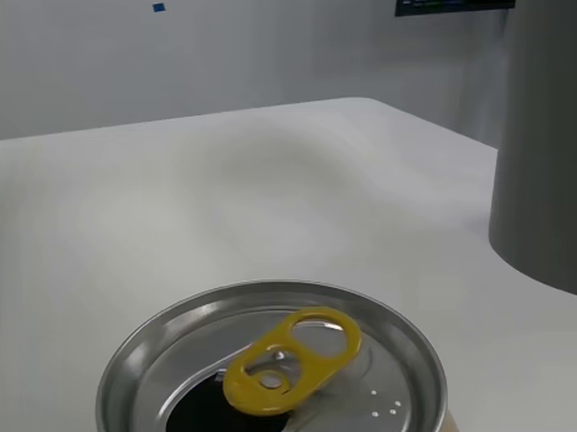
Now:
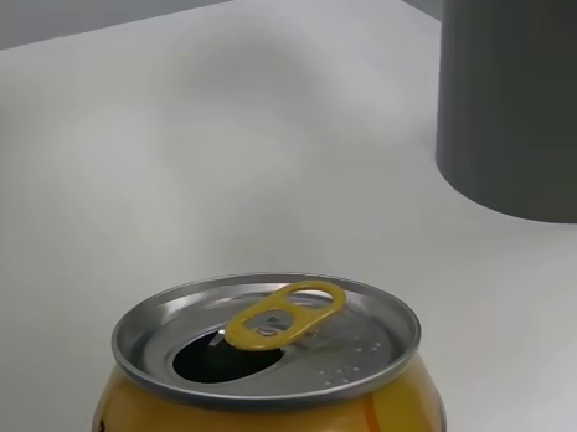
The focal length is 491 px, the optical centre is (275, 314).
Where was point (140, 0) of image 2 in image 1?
[153, 111]
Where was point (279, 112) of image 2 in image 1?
[316, 197]
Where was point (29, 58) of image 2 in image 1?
[52, 143]
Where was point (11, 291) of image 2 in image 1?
[29, 359]
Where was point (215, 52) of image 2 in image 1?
[241, 146]
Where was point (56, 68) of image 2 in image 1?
[80, 152]
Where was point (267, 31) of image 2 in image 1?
[290, 132]
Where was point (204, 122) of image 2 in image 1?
[238, 203]
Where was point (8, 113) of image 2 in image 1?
[28, 186]
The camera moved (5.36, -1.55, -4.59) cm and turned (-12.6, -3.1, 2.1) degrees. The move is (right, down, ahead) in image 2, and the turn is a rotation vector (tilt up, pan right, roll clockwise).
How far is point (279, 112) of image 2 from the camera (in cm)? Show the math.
In image 1: (316, 197)
Lens distortion: small
With the camera's turn undone = (316, 197) rotated by (12.6, 3.1, -2.1) degrees = (341, 71)
Shift in x = 341 − 279 = 62 px
Pixels from centre = 341 − 275 = 66 px
Depth = (focal length × move right − pixels from centre × move ahead) / shift = (491 × 5.36 − 66 × (-4.59)) / 62 = (2631.76 − (-302.94)) / 62 = 2934.7 / 62 = 47.3 cm
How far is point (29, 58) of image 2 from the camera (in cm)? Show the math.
In image 1: (52, 143)
Lens distortion: small
With the camera's turn undone = (52, 143) rotated by (12.6, 3.1, -2.1) degrees = (53, 25)
Shift in y = 25 − 58 = -33 px
Pixels from centre = 25 − 314 = -289 px
Depth = (focal length × move down − pixels from centre × move ahead) / shift = (491 × (-1.55) − (-289) × (-4.59)) / (-33) = (-761.05 − 1326.51) / (-33) = -2087.56 / (-33) = 63.3 cm
